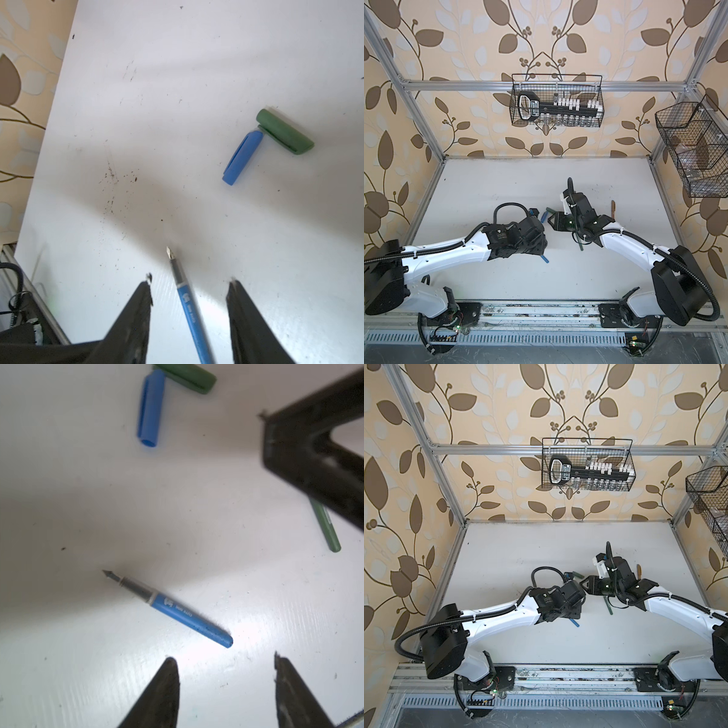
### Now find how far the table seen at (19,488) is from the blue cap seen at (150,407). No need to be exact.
Approximately 114 millimetres.

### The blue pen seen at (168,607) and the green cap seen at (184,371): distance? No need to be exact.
Approximately 188 millimetres.

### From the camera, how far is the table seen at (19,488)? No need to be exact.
Approximately 190 millimetres.

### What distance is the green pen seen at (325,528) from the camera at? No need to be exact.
Approximately 201 millimetres.

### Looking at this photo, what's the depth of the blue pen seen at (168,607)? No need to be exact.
Approximately 187 millimetres.

